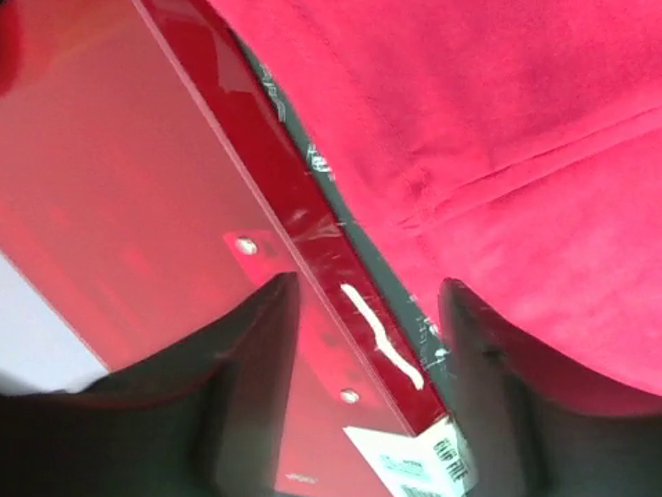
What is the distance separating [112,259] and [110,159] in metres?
0.072

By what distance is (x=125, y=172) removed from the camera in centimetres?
22.4

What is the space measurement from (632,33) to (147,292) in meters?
0.243

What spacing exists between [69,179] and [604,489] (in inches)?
9.87

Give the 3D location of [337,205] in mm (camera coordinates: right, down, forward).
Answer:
(2, -15, 194)

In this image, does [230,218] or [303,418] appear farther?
[303,418]

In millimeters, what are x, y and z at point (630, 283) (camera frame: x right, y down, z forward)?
(90, 10, 155)

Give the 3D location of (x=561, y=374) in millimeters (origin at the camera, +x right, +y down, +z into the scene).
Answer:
(35, 19, 80)

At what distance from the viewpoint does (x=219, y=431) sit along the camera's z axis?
0.078 m

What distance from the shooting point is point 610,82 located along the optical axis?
0.398 ft

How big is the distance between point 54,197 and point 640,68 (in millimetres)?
255

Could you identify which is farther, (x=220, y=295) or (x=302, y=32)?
(x=220, y=295)

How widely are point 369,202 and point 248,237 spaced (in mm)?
52

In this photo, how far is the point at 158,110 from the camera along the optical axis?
0.187m

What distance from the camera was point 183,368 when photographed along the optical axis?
3.35 inches

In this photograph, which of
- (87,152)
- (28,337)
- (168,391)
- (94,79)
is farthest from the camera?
(28,337)

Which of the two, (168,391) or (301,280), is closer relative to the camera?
(168,391)

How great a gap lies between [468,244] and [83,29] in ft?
0.475

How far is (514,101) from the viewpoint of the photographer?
0.443 feet

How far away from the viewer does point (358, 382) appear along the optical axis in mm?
234

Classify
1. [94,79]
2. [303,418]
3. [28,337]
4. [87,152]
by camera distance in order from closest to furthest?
[94,79] < [87,152] < [303,418] < [28,337]

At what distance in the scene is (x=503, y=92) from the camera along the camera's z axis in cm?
13.5

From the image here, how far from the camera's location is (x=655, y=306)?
0.156 m
